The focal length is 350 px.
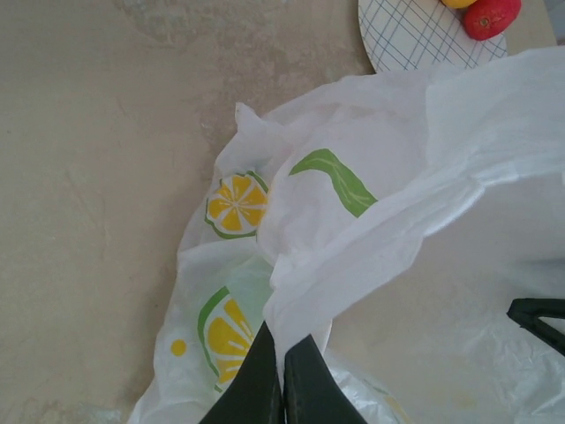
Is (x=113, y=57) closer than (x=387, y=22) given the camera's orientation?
Yes

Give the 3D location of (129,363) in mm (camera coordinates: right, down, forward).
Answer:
(-125, 129, 285)

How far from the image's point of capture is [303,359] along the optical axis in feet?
0.23

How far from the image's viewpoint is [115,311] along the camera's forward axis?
0.29m

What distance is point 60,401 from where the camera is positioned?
0.863ft

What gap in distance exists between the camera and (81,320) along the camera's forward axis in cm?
27.5

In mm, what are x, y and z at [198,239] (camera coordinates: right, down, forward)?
(-71, 26, 301)

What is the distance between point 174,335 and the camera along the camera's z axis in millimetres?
254

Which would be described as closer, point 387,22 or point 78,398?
point 78,398

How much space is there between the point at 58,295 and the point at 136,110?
16.9cm

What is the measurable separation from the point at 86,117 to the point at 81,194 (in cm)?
6.7

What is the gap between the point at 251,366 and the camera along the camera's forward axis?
0.07m

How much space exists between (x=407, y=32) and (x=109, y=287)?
1.474 ft

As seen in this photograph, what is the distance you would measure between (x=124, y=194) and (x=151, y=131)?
0.06m

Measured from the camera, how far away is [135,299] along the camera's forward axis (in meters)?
0.29

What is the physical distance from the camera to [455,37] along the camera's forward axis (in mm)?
468

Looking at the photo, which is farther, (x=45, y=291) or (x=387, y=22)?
(x=387, y=22)

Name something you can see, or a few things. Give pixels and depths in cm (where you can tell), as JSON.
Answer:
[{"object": "plate", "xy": [410, 40], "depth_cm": 43.8}, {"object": "plastic bag", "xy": [353, 222]}]
